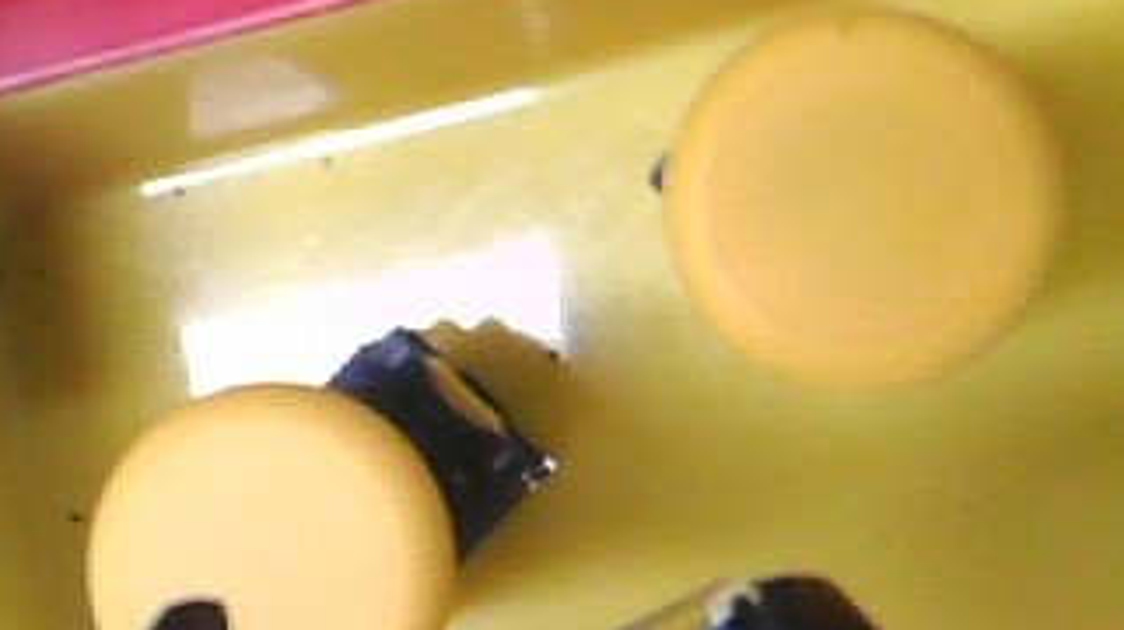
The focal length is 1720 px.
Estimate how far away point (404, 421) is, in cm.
21.0
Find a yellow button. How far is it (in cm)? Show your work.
Location: (863, 176)
Endpoints: (667, 197), (1059, 197)
Span in pixels = 1059 - 667 = 392 px
Real span: about 3.7 cm
Depth = focal length * real span / span in pixels = 1720 * 3.7 / 392 = 16.2 cm
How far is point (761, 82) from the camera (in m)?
0.170
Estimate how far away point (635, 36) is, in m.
0.243
